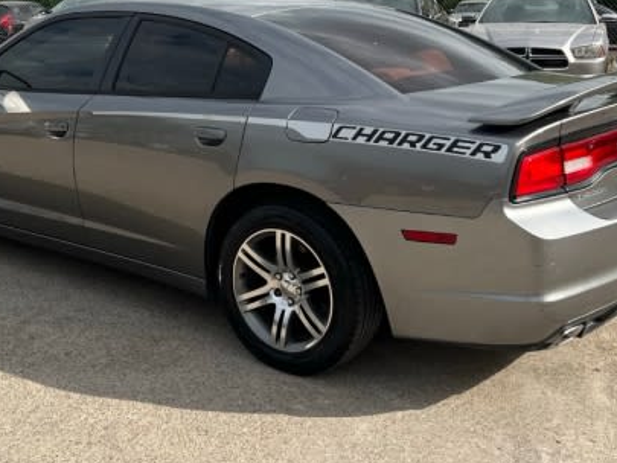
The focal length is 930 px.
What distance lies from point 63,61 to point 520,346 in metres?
2.62

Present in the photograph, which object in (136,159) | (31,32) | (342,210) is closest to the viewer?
(342,210)

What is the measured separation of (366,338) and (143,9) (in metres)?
1.92

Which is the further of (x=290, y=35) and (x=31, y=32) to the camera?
(x=31, y=32)

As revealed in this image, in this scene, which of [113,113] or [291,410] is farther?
[113,113]

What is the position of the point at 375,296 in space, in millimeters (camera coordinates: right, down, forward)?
(244, 238, 3535)

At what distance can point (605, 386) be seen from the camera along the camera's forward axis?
3833 millimetres

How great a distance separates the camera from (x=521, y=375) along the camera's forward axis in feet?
12.8

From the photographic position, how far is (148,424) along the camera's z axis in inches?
131

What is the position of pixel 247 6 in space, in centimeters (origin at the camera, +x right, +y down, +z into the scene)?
(-28, -103, 419)

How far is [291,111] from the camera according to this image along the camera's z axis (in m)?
3.64

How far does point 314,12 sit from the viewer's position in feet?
13.8

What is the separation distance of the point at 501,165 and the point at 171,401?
4.87ft

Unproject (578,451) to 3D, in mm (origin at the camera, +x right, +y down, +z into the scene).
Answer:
(898, 737, 3314)

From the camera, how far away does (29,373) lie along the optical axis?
3.68 meters

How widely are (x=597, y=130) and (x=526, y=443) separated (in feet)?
3.80

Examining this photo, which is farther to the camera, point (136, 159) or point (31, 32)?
point (31, 32)

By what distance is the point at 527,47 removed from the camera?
11.0 meters

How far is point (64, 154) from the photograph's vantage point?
4.39 meters

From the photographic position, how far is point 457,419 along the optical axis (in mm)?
3497

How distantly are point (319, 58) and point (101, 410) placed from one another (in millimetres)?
1622

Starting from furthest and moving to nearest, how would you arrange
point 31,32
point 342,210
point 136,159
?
point 31,32
point 136,159
point 342,210

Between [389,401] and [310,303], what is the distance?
18.4 inches
